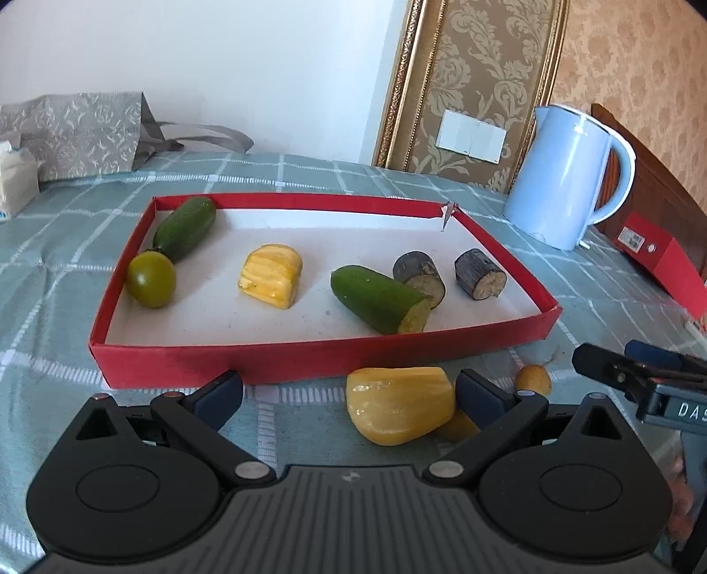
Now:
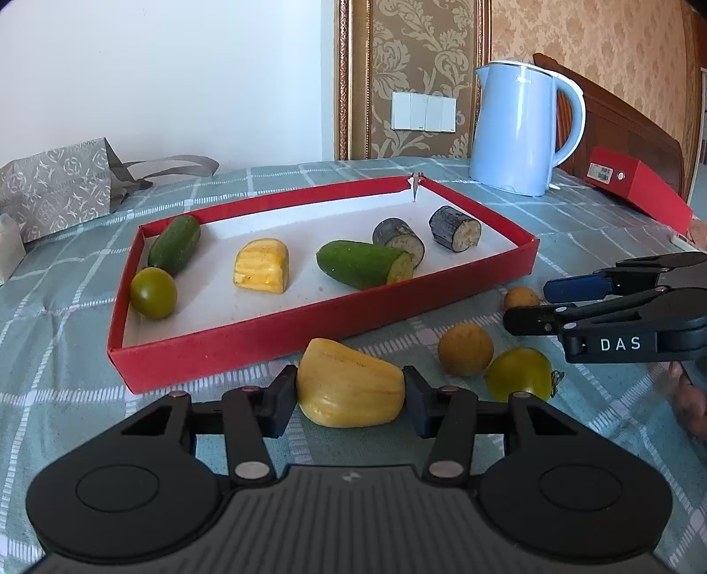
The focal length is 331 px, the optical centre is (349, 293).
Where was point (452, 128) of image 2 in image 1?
[495, 159]
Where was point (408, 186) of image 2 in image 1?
[440, 213]
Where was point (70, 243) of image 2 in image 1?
[85, 193]
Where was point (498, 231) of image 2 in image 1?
[523, 287]
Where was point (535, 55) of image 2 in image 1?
[593, 105]
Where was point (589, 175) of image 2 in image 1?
[620, 238]
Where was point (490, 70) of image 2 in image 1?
[549, 113]
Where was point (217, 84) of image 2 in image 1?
[270, 60]
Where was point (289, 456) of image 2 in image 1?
hidden
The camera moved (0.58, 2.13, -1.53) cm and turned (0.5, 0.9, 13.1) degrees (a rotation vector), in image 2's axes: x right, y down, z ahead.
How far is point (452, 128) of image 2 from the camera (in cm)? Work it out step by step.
Match in image 1: (495, 159)
Lens distortion: too large to triangulate
Depth: about 72.0 cm
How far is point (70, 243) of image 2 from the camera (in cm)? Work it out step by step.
Match in image 1: (85, 193)
Lens distortion: too large to triangulate
Depth: about 31.9 cm
